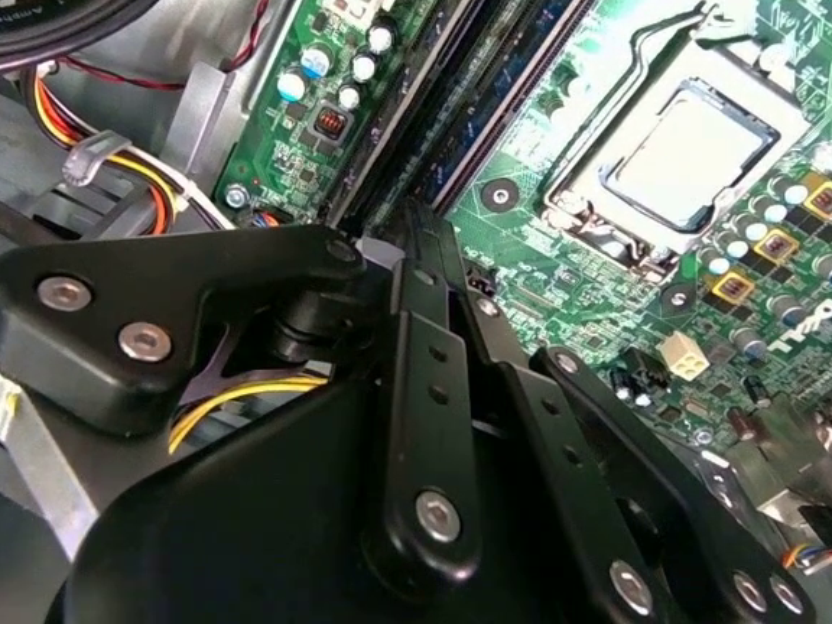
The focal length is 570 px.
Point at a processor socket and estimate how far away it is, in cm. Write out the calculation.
Location: (691, 129)
Endpoints: (609, 259), (747, 41)
Apparent size = sqrt((747 - 609)^2 + (259 - 41)^2) = 258 px
Physical size ≈ 7.3 cm
Distance from the camera = focal length * physical size / apparent size = 570 * 7.3 / 258 = 16.1 cm
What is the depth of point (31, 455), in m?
0.072
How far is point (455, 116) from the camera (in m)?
0.168
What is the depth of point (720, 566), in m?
0.082
